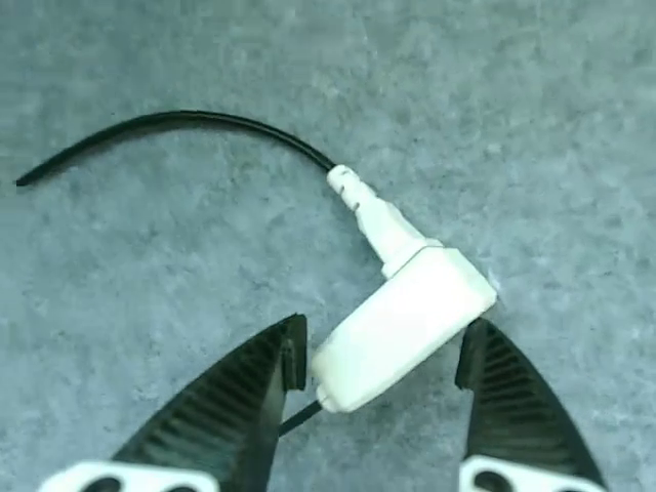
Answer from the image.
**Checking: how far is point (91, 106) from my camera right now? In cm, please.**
17.6cm

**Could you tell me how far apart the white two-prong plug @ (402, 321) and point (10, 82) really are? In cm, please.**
18.3cm

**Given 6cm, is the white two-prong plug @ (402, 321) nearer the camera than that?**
no

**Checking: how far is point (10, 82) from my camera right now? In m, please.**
0.186m

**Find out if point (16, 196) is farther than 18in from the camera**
no

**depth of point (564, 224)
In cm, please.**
13.9cm

